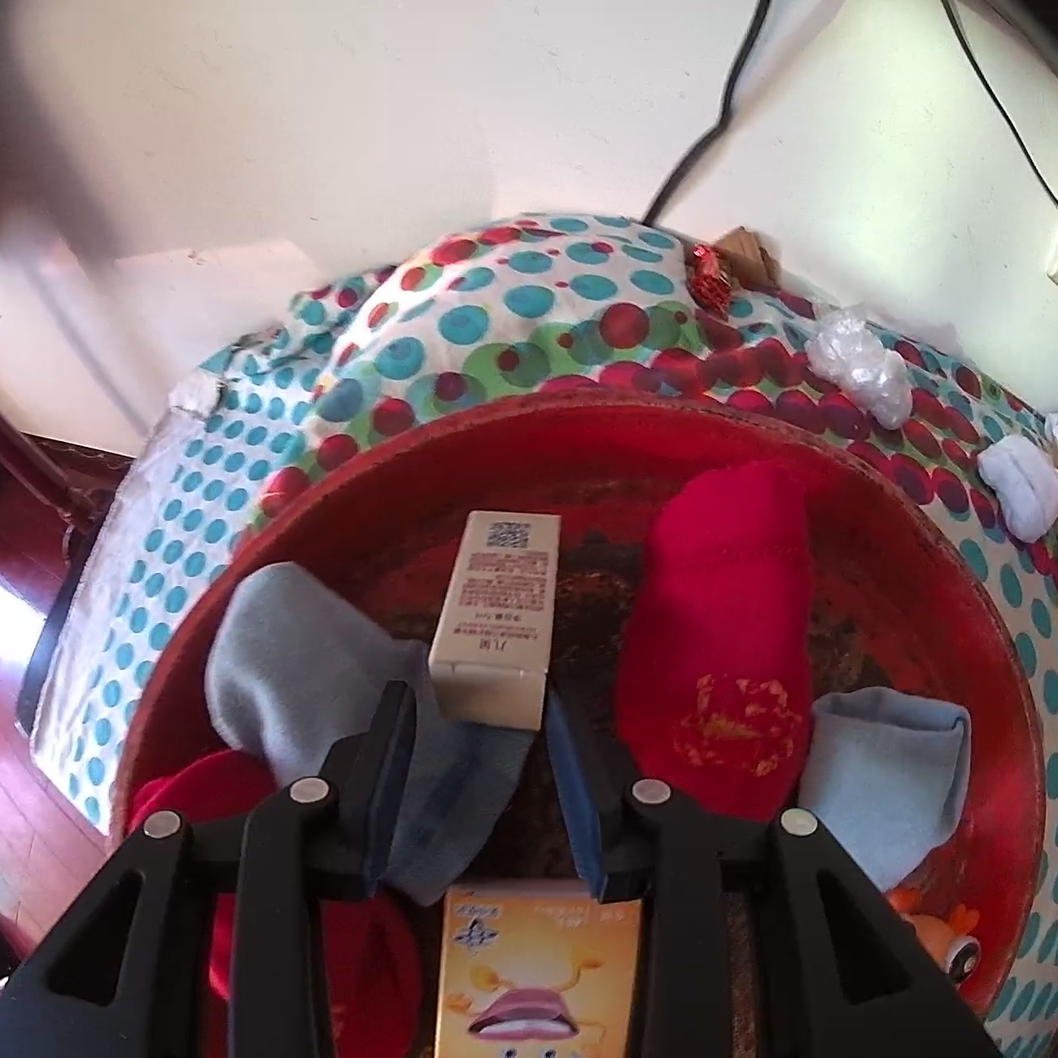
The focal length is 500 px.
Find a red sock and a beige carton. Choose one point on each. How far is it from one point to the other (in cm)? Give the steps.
Red sock: at (723, 644), depth ≈ 11.0 cm
Beige carton: at (496, 614), depth ≈ 12.5 cm
Gap across the image ≈ 5.5 cm
Depth gap = 12.5 - 11.0 = 1.5 cm
Total distance = √(gap across the image² + depth gap²) = √(5.5² + 1.5²) = 5.7 cm
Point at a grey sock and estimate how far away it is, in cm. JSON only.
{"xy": [307, 660], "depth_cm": 12.4}
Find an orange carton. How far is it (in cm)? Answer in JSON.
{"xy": [539, 976], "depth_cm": 9.2}
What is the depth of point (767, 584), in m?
0.108
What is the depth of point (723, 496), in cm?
11.9
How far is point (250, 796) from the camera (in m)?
0.109
